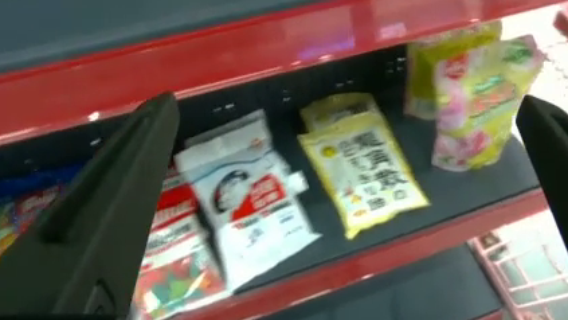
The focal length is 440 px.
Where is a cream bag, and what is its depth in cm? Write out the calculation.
Location: (357, 170)
Edges: (325, 189), (402, 152)
Span in pixels = sqrt((402 - 325)^2 + (189 - 152)^2) = 85 px
Physical span ≈ 13.7 cm
Distance from the camera = focal length * physical span / span in pixels = 440 * 13.7 / 85 = 70.9 cm
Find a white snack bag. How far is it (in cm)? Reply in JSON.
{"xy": [246, 202], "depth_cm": 62.1}
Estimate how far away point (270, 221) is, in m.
0.611
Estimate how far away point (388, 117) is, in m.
0.772
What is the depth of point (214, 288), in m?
0.573
